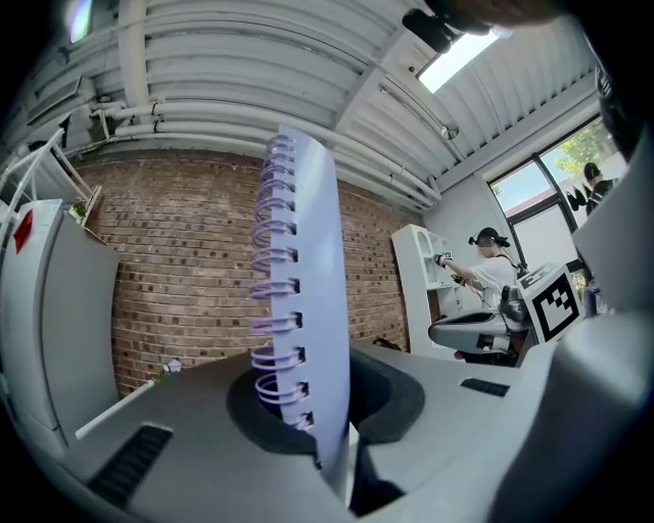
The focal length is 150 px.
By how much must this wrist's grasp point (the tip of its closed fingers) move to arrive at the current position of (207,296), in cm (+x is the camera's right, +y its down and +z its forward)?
(-69.9, 14.9, 65.7)

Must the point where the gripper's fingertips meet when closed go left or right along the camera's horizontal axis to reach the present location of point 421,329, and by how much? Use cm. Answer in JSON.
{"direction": "right", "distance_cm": 86.0}

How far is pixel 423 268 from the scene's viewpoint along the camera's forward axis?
1283 millimetres

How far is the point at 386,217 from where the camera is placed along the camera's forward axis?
70.43 inches

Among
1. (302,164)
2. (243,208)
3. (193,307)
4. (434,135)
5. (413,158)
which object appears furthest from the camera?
(413,158)

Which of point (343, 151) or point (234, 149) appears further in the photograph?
point (343, 151)

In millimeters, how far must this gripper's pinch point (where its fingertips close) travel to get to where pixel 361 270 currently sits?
1269

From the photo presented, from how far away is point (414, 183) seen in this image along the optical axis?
1.611m

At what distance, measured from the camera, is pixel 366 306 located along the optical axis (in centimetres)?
125.3

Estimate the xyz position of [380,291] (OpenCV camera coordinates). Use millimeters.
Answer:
(508, 273, 1378)

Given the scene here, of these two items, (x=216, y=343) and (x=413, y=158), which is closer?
(x=216, y=343)

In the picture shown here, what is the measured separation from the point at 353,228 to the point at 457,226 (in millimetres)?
1724

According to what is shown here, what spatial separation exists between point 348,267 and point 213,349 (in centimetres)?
112.4

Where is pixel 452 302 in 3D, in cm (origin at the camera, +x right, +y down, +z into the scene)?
(151.3, 48.8, 152.2)

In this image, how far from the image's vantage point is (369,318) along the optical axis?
1236mm

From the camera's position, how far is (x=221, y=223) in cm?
91.4

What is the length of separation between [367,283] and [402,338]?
687mm

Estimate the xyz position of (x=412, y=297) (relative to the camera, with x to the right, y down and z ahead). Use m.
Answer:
(0.820, 0.338, 1.339)

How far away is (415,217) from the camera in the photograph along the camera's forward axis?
2199 mm

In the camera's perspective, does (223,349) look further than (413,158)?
No

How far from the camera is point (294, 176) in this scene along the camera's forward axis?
0.073m

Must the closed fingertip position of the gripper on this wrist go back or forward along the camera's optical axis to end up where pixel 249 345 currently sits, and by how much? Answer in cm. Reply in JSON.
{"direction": "forward", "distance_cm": 68.6}

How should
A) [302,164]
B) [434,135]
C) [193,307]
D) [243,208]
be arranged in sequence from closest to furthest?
[302,164] < [193,307] < [243,208] < [434,135]

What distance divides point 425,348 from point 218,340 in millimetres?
1603

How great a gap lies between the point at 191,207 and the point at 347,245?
1254mm

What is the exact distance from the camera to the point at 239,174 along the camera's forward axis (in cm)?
106.7

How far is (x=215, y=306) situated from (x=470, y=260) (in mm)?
2792
